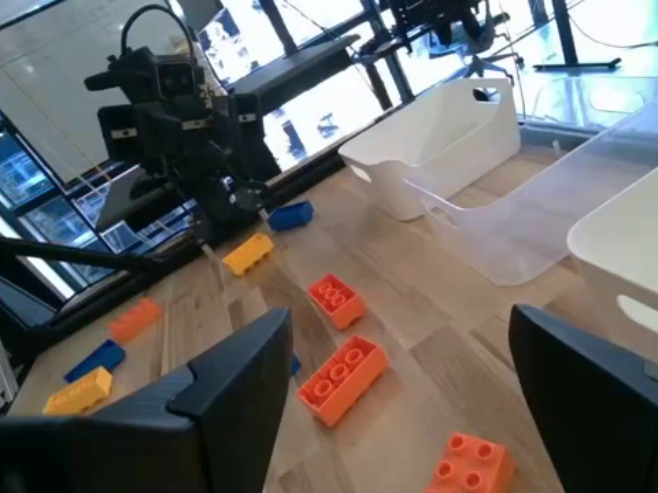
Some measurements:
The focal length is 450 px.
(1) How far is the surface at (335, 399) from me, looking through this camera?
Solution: It's roughly 31.1 cm from the lens.
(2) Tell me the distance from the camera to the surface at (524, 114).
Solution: The surface at (524, 114) sits about 53.8 cm away.
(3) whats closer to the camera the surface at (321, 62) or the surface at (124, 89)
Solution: It's the surface at (124, 89).
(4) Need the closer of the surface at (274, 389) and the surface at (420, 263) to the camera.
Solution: Going with the surface at (274, 389).
